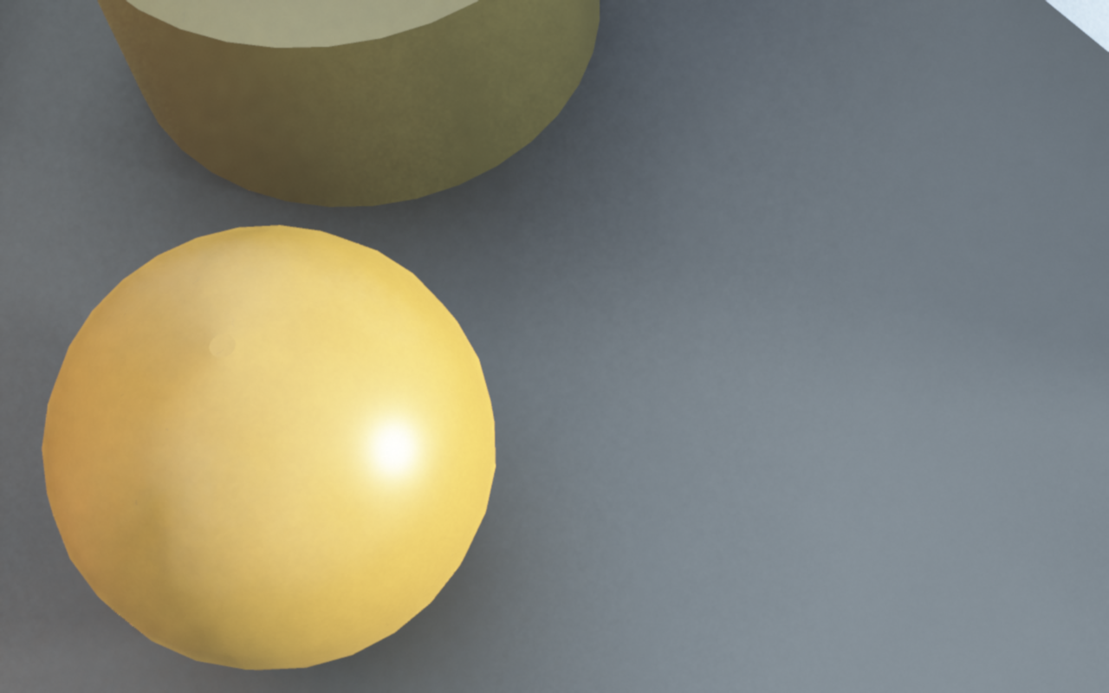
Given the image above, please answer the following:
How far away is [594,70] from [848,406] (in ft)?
0.29

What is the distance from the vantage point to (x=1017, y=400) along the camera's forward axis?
248mm

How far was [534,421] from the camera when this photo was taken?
0.816ft

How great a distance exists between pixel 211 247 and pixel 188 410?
29 mm

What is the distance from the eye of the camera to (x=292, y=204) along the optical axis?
272mm

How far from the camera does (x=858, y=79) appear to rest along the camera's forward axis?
28.1 cm

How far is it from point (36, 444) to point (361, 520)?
0.310ft

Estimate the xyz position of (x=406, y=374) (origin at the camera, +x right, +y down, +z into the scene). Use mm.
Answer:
(-20, 4, 190)

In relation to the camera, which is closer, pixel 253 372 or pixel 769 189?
pixel 253 372

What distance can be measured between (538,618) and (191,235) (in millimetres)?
102

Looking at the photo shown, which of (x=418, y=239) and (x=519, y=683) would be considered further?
(x=418, y=239)

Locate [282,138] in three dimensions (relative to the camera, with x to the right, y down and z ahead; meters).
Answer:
(-0.049, -0.038, 0.252)

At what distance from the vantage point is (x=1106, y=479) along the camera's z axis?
0.788 feet

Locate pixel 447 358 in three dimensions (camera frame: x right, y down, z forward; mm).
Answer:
(-15, 2, 198)

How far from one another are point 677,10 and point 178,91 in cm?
10.4

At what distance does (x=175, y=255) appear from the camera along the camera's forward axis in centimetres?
19.8

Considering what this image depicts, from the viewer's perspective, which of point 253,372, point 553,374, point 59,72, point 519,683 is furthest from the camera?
point 59,72

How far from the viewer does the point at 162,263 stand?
197 mm

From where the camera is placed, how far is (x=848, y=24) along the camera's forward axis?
0.943 ft

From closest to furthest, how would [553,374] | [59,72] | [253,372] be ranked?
[253,372]
[553,374]
[59,72]

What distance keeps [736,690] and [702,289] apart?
0.245 ft

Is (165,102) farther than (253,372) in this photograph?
Yes

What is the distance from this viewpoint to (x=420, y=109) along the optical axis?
248 mm
